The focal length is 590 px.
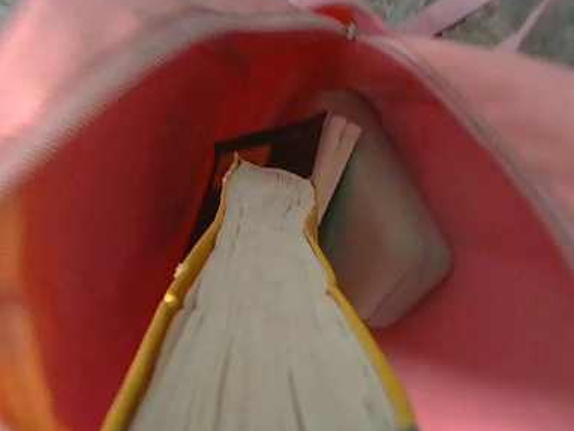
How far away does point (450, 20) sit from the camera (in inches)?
17.64

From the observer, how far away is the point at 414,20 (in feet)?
1.591

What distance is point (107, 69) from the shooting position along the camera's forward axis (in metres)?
0.145

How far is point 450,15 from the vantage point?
1.473ft

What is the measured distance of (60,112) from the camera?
14.4 centimetres

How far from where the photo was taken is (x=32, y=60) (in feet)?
0.500

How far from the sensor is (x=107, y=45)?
0.489ft

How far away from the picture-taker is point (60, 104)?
0.474 ft
